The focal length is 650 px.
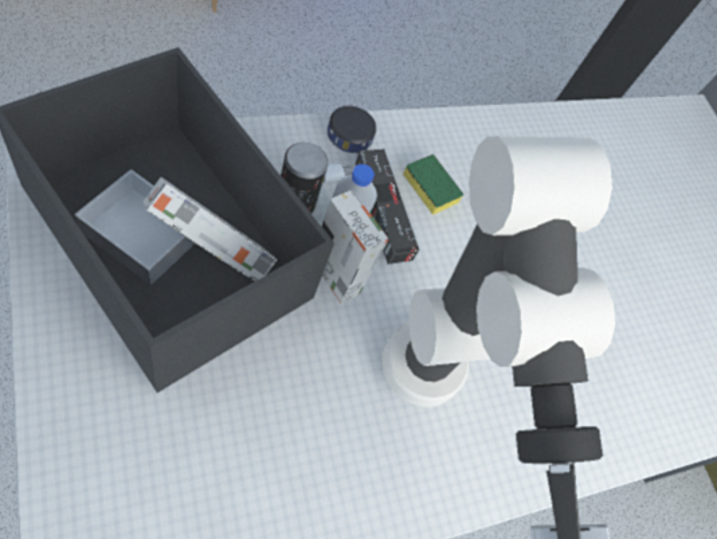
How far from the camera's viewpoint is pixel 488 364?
3.289ft

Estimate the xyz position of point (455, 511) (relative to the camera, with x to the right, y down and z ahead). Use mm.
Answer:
(134, 331, 888)

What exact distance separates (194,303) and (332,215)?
240 mm

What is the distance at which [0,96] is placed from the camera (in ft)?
6.34

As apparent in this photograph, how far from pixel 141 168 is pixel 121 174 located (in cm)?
3.1

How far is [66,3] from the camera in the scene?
2.15m

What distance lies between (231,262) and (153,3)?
5.629 feet

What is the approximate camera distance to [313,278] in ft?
2.98

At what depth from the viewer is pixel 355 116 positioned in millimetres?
1132

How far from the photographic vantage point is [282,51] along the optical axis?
226.8 cm

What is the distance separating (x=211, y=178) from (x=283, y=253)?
7.39 inches

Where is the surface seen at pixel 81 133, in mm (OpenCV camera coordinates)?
(-401, -196, 948)

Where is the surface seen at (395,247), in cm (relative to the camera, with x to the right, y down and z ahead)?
(5.8, -3.4, 101.8)

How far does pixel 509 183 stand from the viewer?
58.9 cm

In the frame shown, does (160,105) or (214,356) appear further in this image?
(160,105)

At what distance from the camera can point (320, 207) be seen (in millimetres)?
1069

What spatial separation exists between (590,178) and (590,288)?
113 mm

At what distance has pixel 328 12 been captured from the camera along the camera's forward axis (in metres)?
2.41

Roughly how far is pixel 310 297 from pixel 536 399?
0.43 metres
